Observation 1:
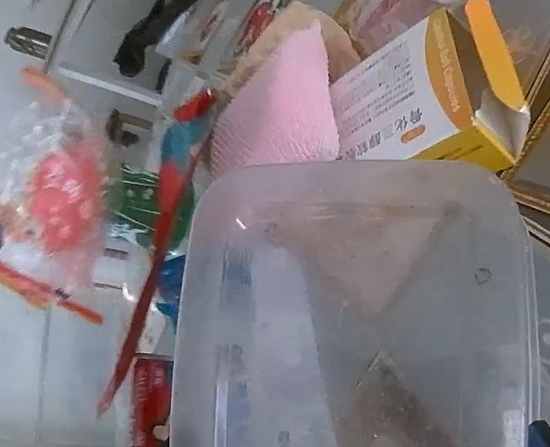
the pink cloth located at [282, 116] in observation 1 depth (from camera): 18.9cm
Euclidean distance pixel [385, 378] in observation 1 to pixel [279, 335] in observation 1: 2.7cm
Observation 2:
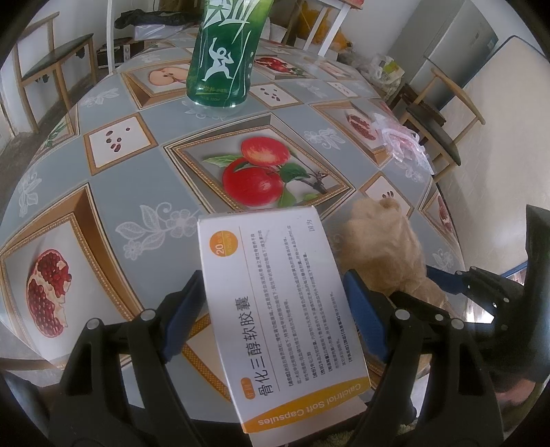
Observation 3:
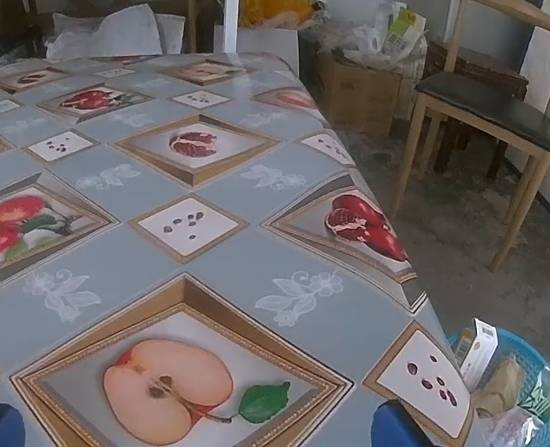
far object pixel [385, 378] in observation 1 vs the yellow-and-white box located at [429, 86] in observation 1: the yellow-and-white box located at [429, 86] in observation 1
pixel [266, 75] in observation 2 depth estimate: 29.3cm
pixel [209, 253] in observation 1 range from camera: 11.8cm
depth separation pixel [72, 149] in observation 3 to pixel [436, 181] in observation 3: 109.2cm
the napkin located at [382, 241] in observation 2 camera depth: 13.4cm
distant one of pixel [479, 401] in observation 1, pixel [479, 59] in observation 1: pixel [479, 59] in observation 1
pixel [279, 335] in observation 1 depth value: 10.5cm
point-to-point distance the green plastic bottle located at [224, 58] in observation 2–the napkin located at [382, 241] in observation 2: 19.8cm
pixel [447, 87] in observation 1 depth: 15.6cm
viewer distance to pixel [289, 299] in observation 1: 10.8cm
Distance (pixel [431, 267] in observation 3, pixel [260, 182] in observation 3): 84.9cm
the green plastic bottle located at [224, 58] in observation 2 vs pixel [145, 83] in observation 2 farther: pixel [145, 83] in observation 2
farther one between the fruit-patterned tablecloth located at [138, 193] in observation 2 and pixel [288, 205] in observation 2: pixel [288, 205] in observation 2
